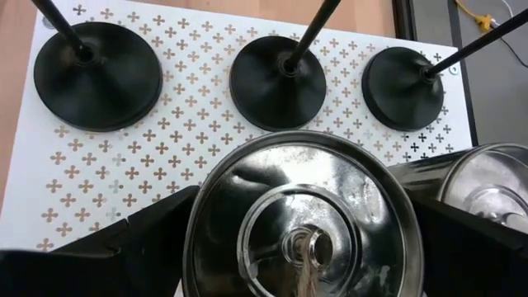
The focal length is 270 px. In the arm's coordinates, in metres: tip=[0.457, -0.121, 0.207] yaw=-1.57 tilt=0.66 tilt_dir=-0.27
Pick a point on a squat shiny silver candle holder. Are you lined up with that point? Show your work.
Squat shiny silver candle holder: at (303, 223)
Where the gripper would land if lowered straight down: (291, 195)
Offset right in the image ≈ -0.006 m (as if seen from straight overhead; perspective puts the point's pixel right of the landing spot)
Offset up in the image ≈ -0.012 m
Image right, in the arm's axes = (cos(yaw), sin(yaw)) = (cos(-1.57), sin(-1.57)) = (0.001, -1.000)
Image up, in the arm's axes = (-sin(yaw), cos(yaw)) = (1.000, 0.001)
Move = offset right × image right + offset up × image up = -0.006 × (0.001, -1.000) + (-0.012) × (1.000, 0.001) = (-0.012, 0.006) m
Target = tip + move = (0.457, -0.121) + (-0.012, 0.006) = (0.445, -0.115) m
Distance to move = √((-0.012)² + 0.006²) = 0.013 m
Lined up (within 0.02 m)? 0.013 < 0.02, so yes
